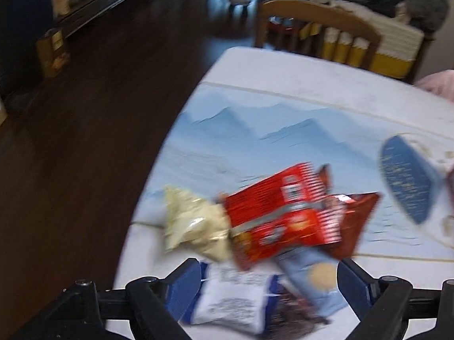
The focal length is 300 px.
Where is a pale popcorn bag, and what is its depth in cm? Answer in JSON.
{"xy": [194, 222], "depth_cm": 26.0}
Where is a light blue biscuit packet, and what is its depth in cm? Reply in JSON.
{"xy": [316, 281], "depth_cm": 27.8}
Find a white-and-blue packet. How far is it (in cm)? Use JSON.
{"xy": [229, 301], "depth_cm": 25.1}
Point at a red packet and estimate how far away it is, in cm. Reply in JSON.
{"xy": [281, 214], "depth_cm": 27.9}
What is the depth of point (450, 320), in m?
0.06
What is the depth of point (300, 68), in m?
0.58
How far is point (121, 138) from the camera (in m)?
1.36
